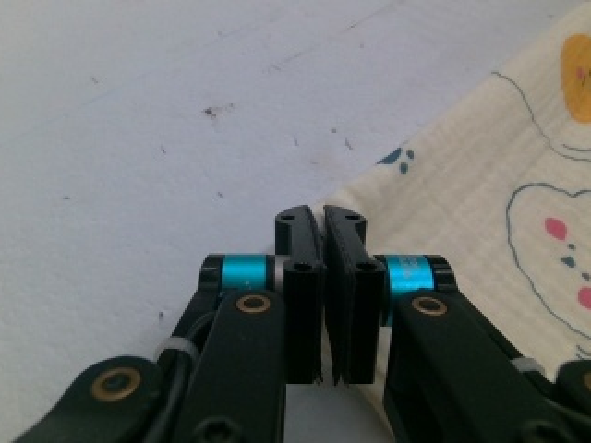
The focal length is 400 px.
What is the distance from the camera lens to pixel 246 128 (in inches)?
6.42

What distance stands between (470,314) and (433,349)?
0.042ft

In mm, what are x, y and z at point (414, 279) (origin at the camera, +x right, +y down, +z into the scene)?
(24, 12, 82)

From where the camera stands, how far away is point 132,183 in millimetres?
144

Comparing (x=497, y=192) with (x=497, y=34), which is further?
(x=497, y=34)

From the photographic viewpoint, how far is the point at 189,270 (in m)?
0.126

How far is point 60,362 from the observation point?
0.353 ft

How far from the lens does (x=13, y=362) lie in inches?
4.20

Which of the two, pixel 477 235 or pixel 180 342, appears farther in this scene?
pixel 477 235

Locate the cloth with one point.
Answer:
[530, 185]

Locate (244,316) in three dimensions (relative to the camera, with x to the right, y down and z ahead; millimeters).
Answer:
(-9, 16, 68)

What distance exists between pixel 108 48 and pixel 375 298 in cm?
18.1

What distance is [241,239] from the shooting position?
0.133 metres

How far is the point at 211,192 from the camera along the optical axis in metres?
0.144

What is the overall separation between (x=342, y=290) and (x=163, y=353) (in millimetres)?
36

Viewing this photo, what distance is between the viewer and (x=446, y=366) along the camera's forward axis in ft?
0.190

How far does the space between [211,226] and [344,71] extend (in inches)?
4.03

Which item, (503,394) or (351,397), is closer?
(503,394)
